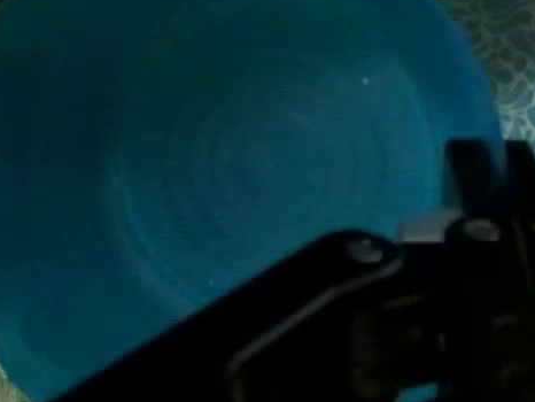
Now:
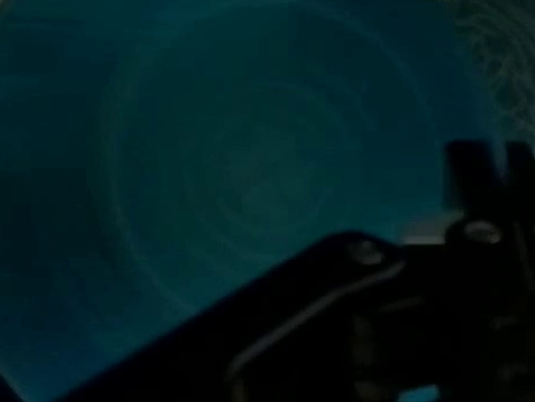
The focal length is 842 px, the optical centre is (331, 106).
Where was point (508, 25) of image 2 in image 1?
out of view
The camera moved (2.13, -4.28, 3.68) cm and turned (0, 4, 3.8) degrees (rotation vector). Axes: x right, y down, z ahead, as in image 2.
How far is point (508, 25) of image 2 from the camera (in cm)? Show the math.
Match in image 1: out of view, so can't triangulate
Depth by eye ~ 18.3 cm
